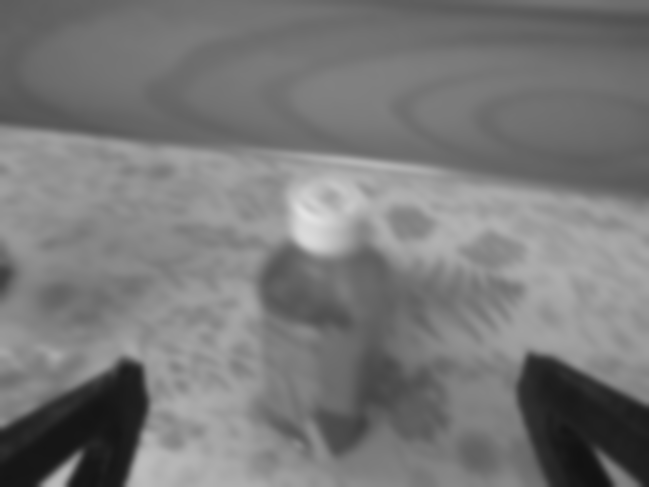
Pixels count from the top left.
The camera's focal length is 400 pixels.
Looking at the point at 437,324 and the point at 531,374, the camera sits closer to the point at 531,374.
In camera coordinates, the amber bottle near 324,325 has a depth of 0.166 m.
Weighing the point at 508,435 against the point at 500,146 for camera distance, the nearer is the point at 508,435.
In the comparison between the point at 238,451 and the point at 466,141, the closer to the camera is the point at 238,451.
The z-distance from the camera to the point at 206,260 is 0.382 m.
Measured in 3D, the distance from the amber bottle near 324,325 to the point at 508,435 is 0.189 m.
